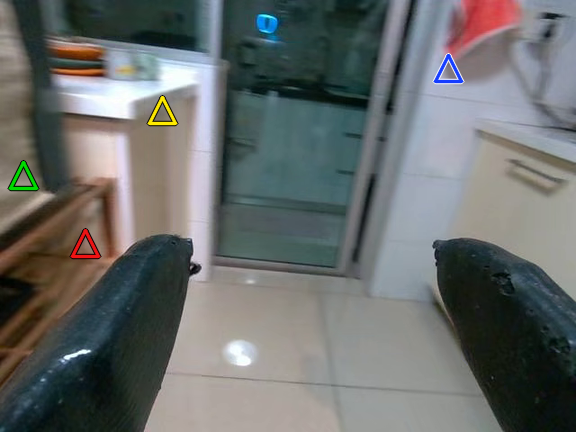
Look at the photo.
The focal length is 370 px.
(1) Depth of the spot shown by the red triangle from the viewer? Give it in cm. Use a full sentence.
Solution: From where the picture was taken, the spot shown by the red triangle is about 77 centimetres away.
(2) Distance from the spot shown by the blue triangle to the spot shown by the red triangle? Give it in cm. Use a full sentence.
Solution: The vector from the spot shown by the red triangle to the spot shown by the blue triangle has a length of 110 centimetres.
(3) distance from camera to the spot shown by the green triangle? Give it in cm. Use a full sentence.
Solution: The distance from the camera to the spot shown by the green triangle is 50 centimetres.
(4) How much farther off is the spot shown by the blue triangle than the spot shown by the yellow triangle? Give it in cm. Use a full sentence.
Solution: The difference in camera distance, the spot shown by the blue triangle minus the spot shown by the yellow triangle, is 23 centimetres.
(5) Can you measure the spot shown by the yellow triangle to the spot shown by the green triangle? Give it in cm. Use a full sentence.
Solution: Measured in 3D, the distance from the spot shown by the yellow triangle to the spot shown by the green triangle is 43 centimetres.
